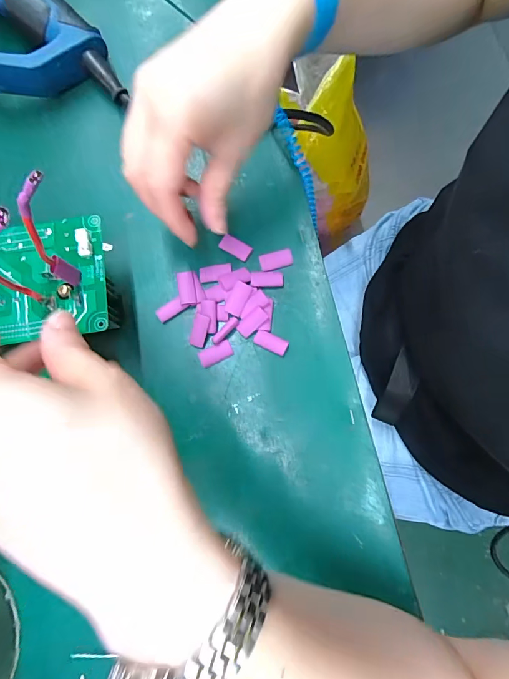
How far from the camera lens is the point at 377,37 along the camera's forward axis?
0.875 ft

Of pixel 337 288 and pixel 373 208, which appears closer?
pixel 337 288

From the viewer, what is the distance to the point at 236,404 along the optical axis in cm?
27.8

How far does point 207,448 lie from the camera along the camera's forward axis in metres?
0.28

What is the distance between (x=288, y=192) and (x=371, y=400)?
0.786 ft

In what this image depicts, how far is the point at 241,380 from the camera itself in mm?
280

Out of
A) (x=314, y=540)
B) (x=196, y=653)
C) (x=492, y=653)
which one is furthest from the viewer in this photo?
(x=314, y=540)

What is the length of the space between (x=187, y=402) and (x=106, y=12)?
365 millimetres

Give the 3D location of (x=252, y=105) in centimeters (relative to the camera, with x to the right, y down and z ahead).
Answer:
(-0.1, -13.0, 20.9)

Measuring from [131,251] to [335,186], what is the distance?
0.45 m

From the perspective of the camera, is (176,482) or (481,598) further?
(481,598)

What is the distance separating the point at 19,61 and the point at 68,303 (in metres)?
0.21

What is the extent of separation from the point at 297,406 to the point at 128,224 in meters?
0.20

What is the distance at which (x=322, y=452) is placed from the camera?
0.882ft

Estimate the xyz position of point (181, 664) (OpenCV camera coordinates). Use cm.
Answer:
(-2.2, 9.7, 11.3)

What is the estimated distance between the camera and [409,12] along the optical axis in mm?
265

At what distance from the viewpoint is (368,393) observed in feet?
1.38

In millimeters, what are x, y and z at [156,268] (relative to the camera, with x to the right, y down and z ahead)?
(-79, -57, 302)

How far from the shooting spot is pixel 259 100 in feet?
0.69

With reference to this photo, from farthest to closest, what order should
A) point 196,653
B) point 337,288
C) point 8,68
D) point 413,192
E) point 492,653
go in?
point 413,192
point 337,288
point 8,68
point 492,653
point 196,653

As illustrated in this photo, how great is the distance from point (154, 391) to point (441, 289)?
0.700 ft

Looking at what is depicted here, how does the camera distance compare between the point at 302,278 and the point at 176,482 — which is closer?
the point at 176,482

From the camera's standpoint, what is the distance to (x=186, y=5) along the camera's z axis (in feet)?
1.17
